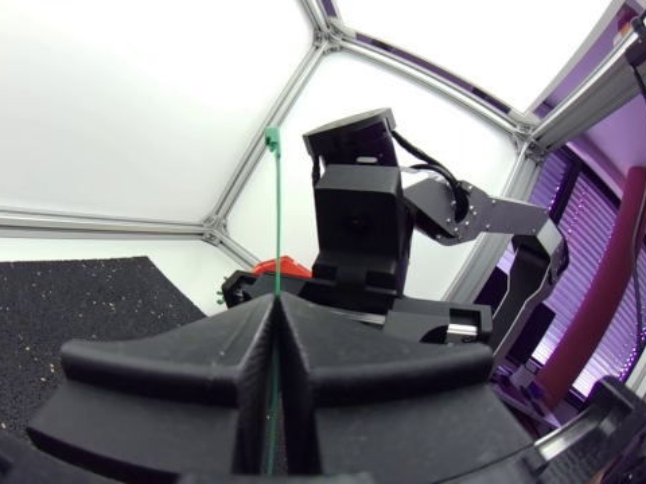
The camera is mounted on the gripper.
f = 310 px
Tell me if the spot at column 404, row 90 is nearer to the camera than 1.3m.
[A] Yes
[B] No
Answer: A
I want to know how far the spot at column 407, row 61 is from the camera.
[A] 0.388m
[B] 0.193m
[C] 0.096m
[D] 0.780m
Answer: D
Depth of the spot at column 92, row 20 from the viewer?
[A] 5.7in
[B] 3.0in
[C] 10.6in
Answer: C
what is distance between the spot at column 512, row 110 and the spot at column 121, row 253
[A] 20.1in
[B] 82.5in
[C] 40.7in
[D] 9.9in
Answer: C
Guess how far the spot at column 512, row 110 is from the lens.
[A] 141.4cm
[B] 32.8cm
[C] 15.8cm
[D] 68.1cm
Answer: D
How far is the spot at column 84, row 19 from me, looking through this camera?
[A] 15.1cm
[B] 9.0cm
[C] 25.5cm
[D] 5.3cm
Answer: C
